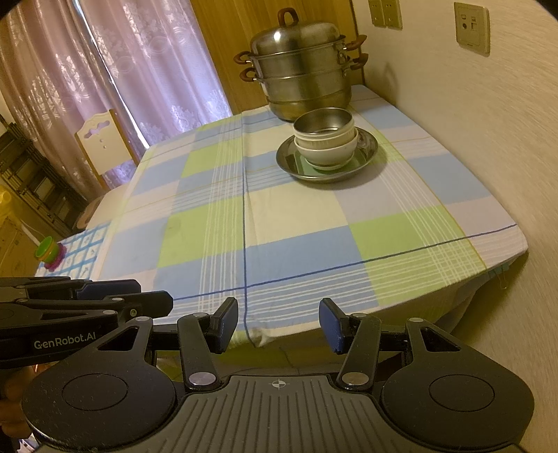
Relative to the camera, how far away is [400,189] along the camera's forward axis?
0.43 metres

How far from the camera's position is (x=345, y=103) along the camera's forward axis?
2.159 feet

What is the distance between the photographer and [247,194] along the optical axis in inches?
20.93

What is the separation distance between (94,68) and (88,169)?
0.92 m

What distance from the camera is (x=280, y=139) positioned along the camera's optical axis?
65.8cm

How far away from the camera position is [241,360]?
0.38 metres

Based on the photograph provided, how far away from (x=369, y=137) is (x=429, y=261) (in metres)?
0.31

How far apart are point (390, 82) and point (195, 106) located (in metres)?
1.43

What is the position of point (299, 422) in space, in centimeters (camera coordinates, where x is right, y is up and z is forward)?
(0.5, -3.7, 4.3)

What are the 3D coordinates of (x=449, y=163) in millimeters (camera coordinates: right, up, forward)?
(362, 159, 441)

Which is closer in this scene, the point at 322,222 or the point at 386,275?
the point at 386,275

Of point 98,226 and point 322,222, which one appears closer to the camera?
point 322,222

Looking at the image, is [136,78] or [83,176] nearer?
[136,78]

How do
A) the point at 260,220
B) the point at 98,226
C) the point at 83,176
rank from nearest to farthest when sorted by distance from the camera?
1. the point at 260,220
2. the point at 98,226
3. the point at 83,176

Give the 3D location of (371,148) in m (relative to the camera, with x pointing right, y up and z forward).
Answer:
(0.193, 0.187, 0.484)

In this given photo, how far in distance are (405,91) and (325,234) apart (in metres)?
0.52

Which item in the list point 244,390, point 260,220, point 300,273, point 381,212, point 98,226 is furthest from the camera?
point 98,226

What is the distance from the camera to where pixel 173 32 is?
117.3 centimetres

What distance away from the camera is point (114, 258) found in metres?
0.51

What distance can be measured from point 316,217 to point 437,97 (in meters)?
0.41

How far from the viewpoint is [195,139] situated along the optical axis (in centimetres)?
82.0

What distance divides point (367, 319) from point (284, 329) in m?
0.25

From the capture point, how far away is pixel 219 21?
609 millimetres
